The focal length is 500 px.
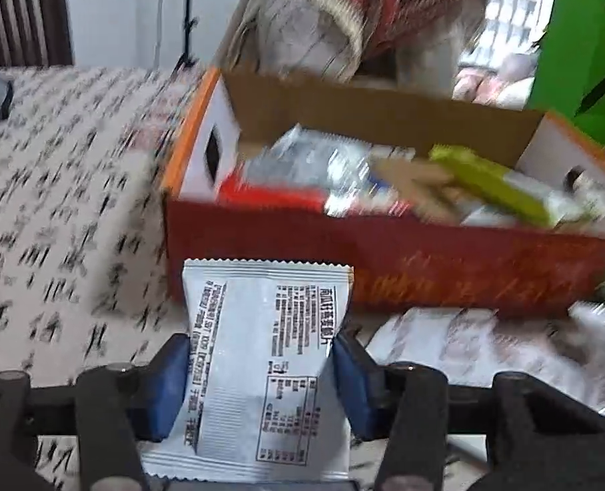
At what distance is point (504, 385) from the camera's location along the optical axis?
0.09 metres

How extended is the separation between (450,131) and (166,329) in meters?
0.33

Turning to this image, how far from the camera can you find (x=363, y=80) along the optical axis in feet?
3.84

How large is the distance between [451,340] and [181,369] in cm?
16.5

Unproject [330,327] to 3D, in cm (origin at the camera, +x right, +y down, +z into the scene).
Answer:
(0.9, 2.4, 14.7)

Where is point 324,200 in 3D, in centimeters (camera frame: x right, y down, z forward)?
(1.0, -2.1, 23.8)

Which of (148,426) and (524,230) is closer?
(148,426)

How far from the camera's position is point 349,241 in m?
0.24

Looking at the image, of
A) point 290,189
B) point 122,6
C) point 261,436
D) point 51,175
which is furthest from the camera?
point 122,6

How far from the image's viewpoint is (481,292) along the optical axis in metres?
0.28

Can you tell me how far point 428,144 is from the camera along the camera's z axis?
46.4cm

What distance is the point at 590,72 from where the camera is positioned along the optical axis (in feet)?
1.66

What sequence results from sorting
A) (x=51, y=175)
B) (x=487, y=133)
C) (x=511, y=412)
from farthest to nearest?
(x=487, y=133), (x=51, y=175), (x=511, y=412)

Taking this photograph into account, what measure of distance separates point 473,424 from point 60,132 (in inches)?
18.35

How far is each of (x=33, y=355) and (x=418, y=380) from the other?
0.21m

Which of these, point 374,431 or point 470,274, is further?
point 470,274

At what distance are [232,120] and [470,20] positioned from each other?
96.9 cm

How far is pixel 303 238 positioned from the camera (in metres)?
0.24

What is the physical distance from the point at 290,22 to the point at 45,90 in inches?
25.86

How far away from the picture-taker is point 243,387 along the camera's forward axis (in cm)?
13.6

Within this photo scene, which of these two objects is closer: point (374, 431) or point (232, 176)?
point (374, 431)

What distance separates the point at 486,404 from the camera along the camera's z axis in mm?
97

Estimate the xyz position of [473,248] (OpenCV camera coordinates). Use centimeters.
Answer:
(9.0, 0.2, 25.2)
